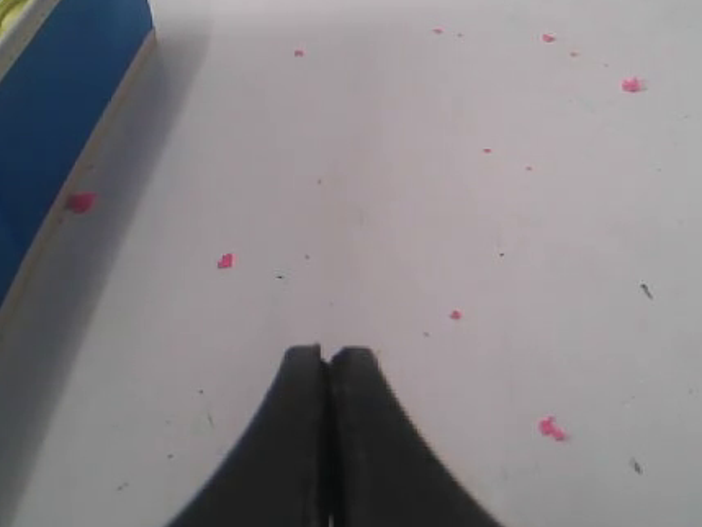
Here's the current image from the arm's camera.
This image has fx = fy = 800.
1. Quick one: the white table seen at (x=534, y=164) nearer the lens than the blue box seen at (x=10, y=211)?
No
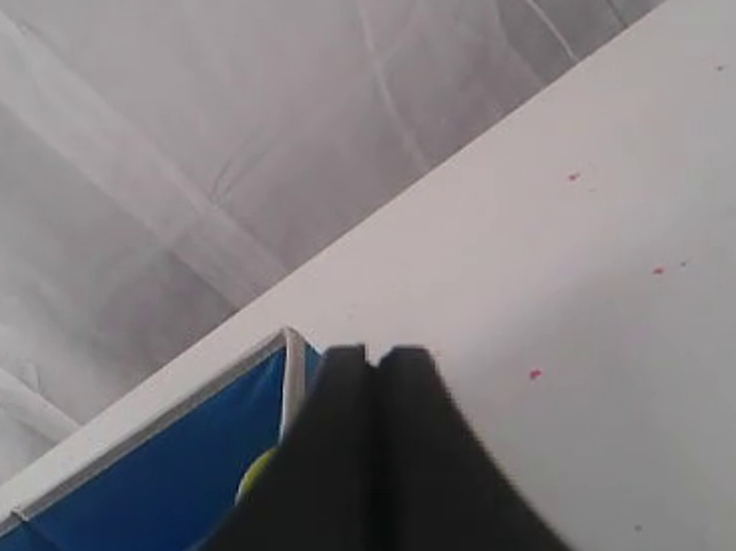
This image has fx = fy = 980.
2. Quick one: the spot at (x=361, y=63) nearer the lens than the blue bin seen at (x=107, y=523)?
No
